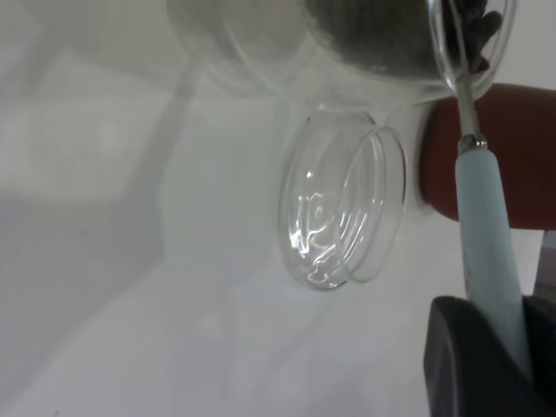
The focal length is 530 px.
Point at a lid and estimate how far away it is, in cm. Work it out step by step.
Position in the image: (342, 199)
Edges: (335, 287), (349, 114)
Size in pixels = sqrt((349 - 335)^2 + (287 - 114)^2) = 174 px
True size ≈ 9.1 cm
Distance = focal length * true size / size in pixels = 530 * 9.1 / 174 = 27.7 cm
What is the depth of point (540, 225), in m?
0.32
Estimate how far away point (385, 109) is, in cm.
29.0
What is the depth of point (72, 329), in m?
0.15
